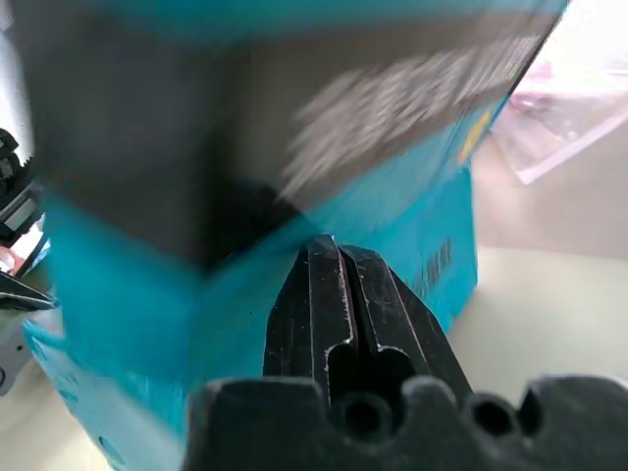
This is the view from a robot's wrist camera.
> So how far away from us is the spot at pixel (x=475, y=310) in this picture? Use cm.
25.7 cm
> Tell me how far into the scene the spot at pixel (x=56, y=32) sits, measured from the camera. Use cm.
6.3 cm
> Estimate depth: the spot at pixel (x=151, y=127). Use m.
0.068 m
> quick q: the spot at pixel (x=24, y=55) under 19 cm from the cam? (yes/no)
yes
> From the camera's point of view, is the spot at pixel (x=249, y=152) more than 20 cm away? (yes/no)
no
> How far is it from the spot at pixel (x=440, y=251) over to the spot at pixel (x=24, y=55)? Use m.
0.176 m
